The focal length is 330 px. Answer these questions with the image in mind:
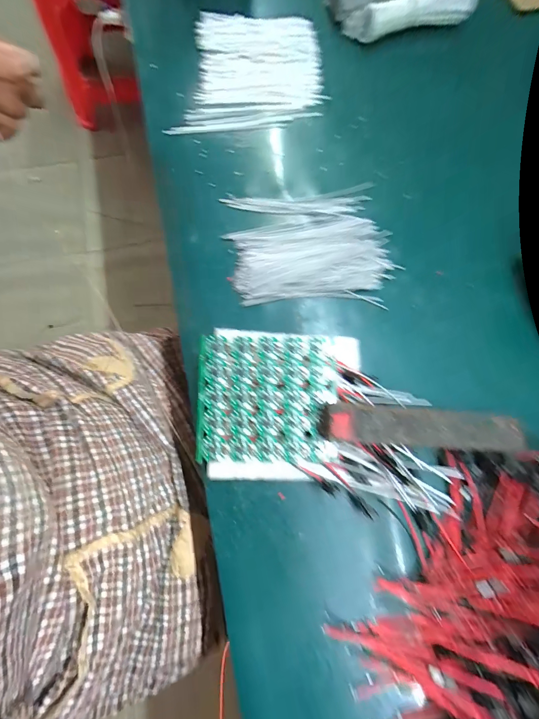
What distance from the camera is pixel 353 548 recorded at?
0.909 feet

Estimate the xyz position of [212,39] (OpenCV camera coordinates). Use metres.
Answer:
(-0.075, -0.417, 0.426)

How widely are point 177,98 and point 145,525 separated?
499 mm

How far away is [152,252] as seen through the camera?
43.23 inches

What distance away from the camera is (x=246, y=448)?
27.5 cm

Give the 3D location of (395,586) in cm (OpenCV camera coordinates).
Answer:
(10.5, 19.1, 27.4)

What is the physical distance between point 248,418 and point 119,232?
127.9cm

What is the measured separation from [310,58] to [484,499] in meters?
0.54

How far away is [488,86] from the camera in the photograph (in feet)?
1.59

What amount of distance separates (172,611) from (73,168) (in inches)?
56.48

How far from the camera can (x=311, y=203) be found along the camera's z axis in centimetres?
37.5

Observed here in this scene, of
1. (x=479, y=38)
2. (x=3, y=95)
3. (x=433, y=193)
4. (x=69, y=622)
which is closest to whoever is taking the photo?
(x=69, y=622)

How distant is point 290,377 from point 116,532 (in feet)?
0.66

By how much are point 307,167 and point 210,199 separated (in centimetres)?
12.1

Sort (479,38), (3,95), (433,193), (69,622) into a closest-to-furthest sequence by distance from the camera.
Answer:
(69,622) < (3,95) < (433,193) < (479,38)

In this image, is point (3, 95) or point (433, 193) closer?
point (3, 95)

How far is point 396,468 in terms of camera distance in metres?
0.29

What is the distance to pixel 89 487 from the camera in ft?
0.92

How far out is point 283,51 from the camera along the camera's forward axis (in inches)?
16.69

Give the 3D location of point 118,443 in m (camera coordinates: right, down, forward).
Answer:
(-0.150, 0.083, 0.318)

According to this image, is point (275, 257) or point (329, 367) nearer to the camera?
point (329, 367)

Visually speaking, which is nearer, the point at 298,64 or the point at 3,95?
the point at 3,95

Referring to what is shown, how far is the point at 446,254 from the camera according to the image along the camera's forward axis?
372 mm
